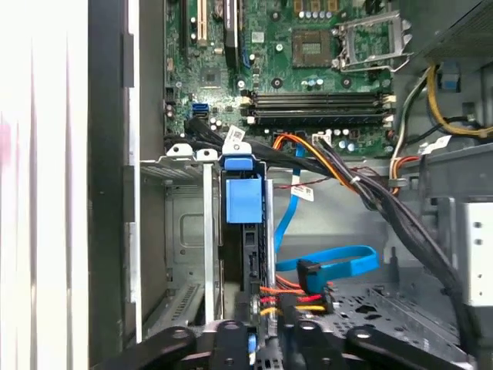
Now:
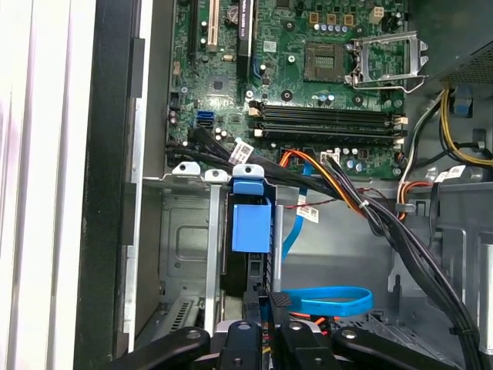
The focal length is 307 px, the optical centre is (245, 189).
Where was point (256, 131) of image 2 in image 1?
[248, 118]
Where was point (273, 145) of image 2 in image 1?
[267, 131]
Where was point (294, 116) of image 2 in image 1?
[285, 102]
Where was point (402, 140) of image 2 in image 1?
[391, 118]
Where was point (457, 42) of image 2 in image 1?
[437, 18]
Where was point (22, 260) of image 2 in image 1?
[37, 256]
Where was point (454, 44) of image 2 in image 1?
[433, 20]
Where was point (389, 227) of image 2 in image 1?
[381, 201]
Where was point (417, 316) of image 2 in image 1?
[415, 287]
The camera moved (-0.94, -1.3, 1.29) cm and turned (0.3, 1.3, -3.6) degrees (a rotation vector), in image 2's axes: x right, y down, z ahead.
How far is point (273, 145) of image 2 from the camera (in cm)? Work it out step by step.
Match in image 1: (267, 131)
Lens distortion: small
Corrected for the turn = (267, 131) rotated by (-0.3, -1.3, 3.6) degrees = (264, 134)
Disparity in y = 134 - 145 = -11 px
Pixels from centre = 134 - 189 = -55 px
Depth = (focal length × move down - pixels from centre × move ahead) / disparity = (307 × (-1.3) - (-55) × 1.29) / (-11) = (-399.1 - (-70.95)) / (-11) = -328.15 / (-11) = 29.8 cm
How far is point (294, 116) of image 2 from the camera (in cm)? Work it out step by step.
Match in image 1: (285, 102)
Lens distortion: small
Corrected for the turn = (285, 102) rotated by (-0.3, -1.3, 3.6) degrees = (283, 106)
Disparity in x = 283 - 294 = -11 px
Pixels from centre = 283 - 245 = 38 px
Depth = (focal length × move right - pixels from centre × move ahead) / disparity = (307 × (-0.94) - 38 × 1.29) / (-11) = (-288.58 - 49.02) / (-11) = -337.6 / (-11) = 30.7 cm
